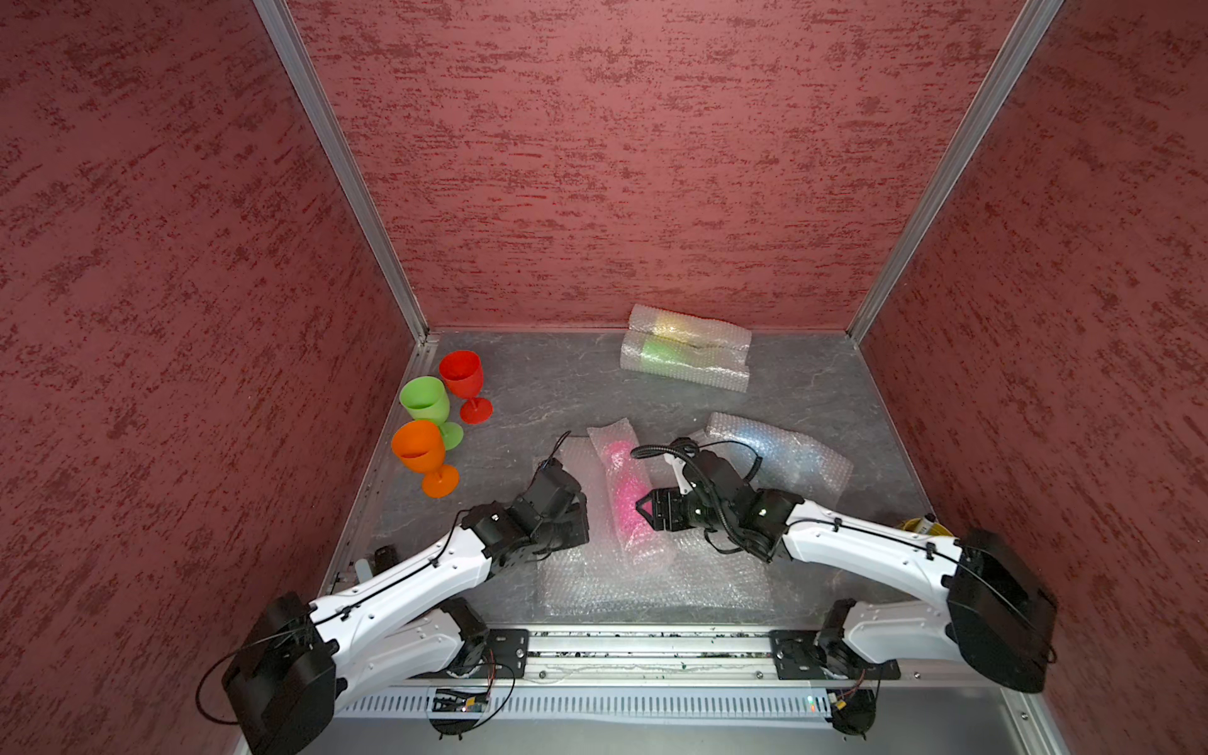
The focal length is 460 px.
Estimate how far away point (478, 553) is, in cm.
54.3
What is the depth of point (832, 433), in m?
1.04
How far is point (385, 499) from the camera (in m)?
0.94
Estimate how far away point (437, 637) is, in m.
0.61
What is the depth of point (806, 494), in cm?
92.6
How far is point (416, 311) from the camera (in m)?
1.20
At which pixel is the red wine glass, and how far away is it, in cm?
(462, 374), 92.0 cm
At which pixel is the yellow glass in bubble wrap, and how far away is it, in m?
(695, 331), 1.127 m
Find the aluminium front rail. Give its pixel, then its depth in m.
(595, 653), 0.771 m
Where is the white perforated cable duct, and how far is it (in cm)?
(807, 701), 72.1 cm
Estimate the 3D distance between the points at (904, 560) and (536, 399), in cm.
80.7
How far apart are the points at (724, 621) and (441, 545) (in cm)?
52.2
